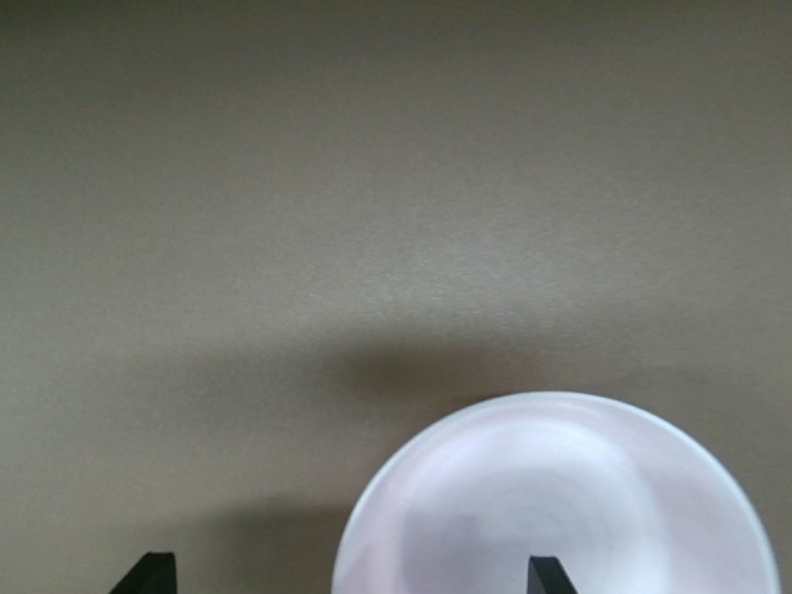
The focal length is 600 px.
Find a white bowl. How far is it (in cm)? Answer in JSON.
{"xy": [587, 481], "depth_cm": 19.6}
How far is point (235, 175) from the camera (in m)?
0.200
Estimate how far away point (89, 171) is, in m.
0.203
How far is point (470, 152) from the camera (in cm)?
19.6
